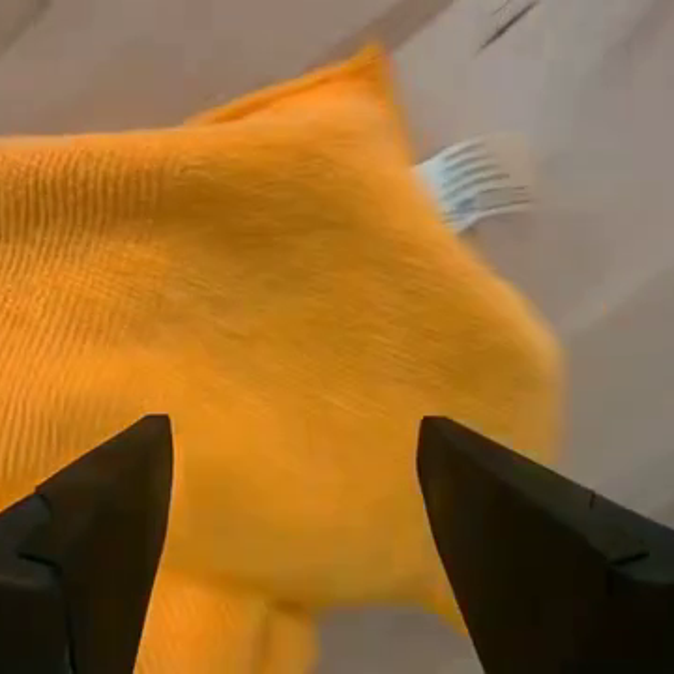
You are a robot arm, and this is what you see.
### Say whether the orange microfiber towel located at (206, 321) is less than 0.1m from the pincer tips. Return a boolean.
True

